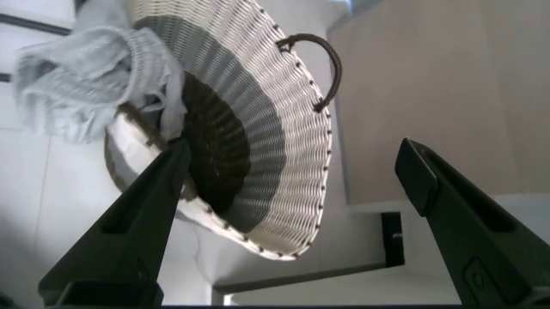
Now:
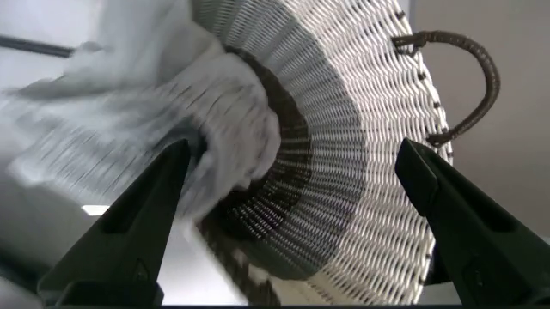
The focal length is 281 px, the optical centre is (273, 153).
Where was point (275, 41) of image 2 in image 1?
[207, 60]
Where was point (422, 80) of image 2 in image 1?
[298, 66]
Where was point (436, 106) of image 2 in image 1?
[311, 82]
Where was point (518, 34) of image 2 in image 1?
[401, 54]
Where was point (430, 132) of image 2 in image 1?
[314, 104]
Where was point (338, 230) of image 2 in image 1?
[269, 196]
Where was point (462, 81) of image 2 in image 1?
[372, 93]
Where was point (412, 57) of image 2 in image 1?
[290, 52]
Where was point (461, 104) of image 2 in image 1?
[375, 110]
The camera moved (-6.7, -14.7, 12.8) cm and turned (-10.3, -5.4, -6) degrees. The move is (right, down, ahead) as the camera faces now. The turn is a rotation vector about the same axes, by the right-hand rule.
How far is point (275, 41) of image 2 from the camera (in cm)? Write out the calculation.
In image 1: (207, 60)
Lens distortion: small
With the camera's turn undone = (207, 60) rotated by (10.3, 5.4, 6) degrees = (244, -4)
Disparity in y = -4 - 41 = -45 px
Pixels from centre = -4 - 153 = -157 px
Depth = (focal length * move down - pixels from centre * move ahead) / disparity = (281 * (-14.7) - (-157) * 12.8) / (-45) = (-4130.7 - (-2009.6)) / (-45) = -2121.1 / (-45) = 47.1 cm
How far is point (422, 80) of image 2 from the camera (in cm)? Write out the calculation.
In image 1: (298, 66)
Lens distortion: small
With the camera's turn undone = (298, 66) rotated by (10.3, 5.4, 6) degrees = (341, 10)
Disparity in x = 341 - 422 = -81 px
Pixels from centre = 341 - 273 = 68 px
Depth = (focal length * move right - pixels from centre * move ahead) / disparity = (281 * (-6.7) - 68 * 12.8) / (-81) = (-1882.7 - 870.4) / (-81) = -2753.1 / (-81) = 34.0 cm
